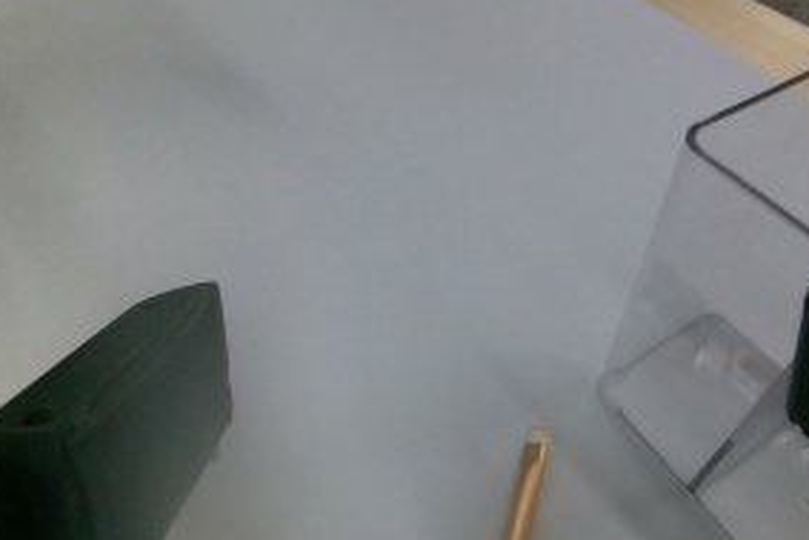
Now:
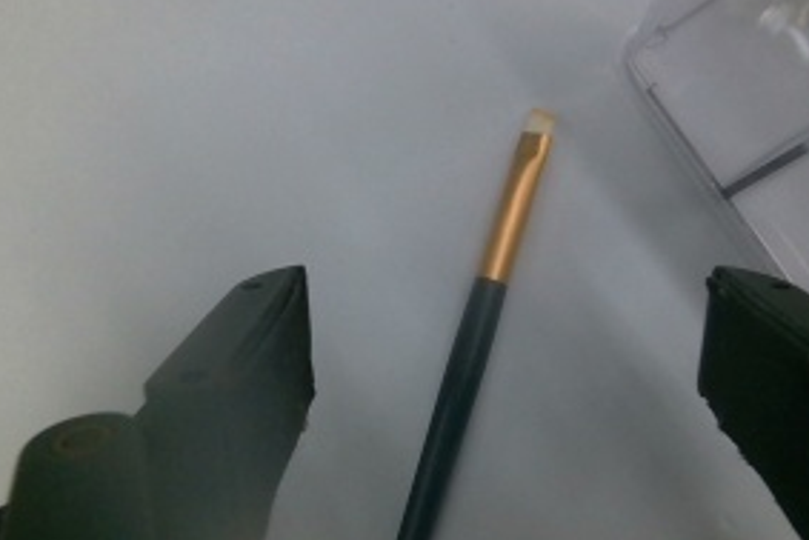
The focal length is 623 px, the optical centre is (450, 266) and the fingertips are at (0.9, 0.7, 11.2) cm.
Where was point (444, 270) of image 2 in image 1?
out of view
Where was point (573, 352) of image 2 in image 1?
out of view
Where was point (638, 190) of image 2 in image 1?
[622, 489]
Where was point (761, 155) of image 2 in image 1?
[713, 458]
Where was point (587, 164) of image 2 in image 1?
[579, 467]
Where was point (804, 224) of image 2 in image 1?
[758, 514]
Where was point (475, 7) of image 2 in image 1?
[484, 352]
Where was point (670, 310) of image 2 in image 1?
out of view
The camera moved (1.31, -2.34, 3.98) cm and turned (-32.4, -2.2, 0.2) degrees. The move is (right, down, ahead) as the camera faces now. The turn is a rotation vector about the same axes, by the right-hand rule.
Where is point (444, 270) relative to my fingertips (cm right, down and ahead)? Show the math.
In image 1: out of view, so can't triangulate
Estimated depth ≈ 14.1 cm
Right of the camera = (x − centre x) × depth / focal length = (444 − 450) × 14.1 / 623 = -0.1 cm
Down from the camera = (y − centre y) × depth / focal length = (270 − 266) × 14.1 / 623 = 0.1 cm
Offset = (right, down, depth) − fingertips = (-0.1, 0.1, 14.1) − (0.9, 0.7, 11.2) = (-1.0, -0.6, 2.9) cm
If I closed now, would that point be between the fingertips? no
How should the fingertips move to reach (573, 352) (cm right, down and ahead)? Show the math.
In image 1: out of view, so can't triangulate
Estimated depth ≈ 13.8 cm
Right of the camera = (x − centre x) × depth / focal length = (573 − 450) × 13.8 / 623 = 2.7 cm
Down from the camera = (y − centre y) × depth / focal length = (352 − 266) × 13.8 / 623 = 1.9 cm
Offset = (right, down, depth) − fingertips = (2.7, 1.9, 13.8) − (0.9, 0.7, 11.2) = (1.8, 1.2, 2.6) cm
If I closed now, would that point be between the fingertips? no
